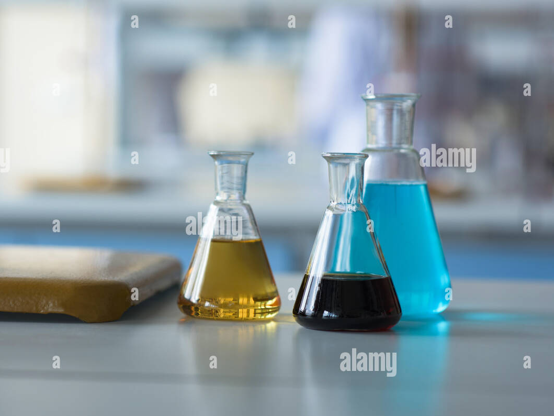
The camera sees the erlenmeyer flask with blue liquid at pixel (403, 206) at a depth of 857 mm.
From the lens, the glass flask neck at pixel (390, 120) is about 857 mm away.
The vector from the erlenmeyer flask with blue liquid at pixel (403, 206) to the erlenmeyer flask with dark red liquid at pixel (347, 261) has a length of 74 mm.
